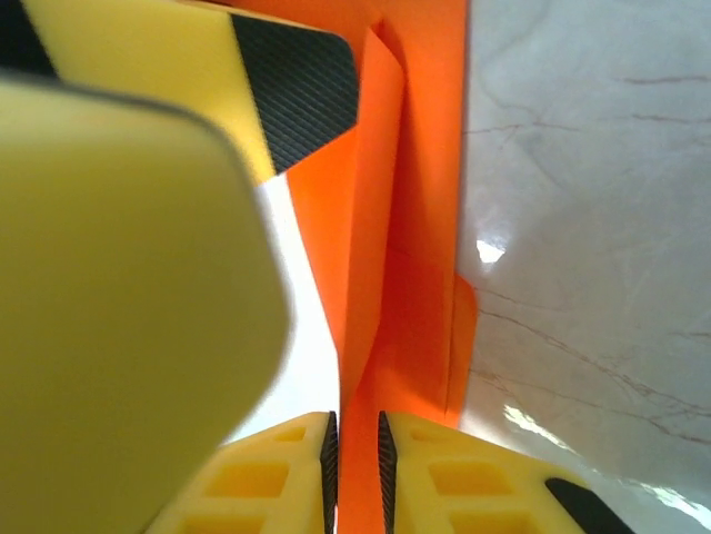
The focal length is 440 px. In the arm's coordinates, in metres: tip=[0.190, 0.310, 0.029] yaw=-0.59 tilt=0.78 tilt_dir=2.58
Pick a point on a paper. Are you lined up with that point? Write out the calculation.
Paper: at (411, 223)
Where the gripper would land, going straight down: (405, 393)
Offset right in the picture: about -0.003 m
Offset up in the picture: about 0.042 m
Picture right, in the arm's axes = (cos(yaw), sin(yaw)) = (cos(-0.59), sin(-0.59)) = (0.831, -0.556)
Picture up, in the arm's axes = (-sin(yaw), cos(yaw)) = (0.556, 0.831)
Move = offset right * picture right + offset up * picture up = -0.003 * (0.831, -0.556) + 0.042 * (0.556, 0.831) = (0.021, 0.037) m
New position = tip + move = (0.190, 0.310) + (0.021, 0.037) = (0.211, 0.347) m
Length of the move = sqrt(0.021^2 + 0.037^2) = 0.043 m
Lined up (within 0.02 m)? 0.043 >= 0.02, so no
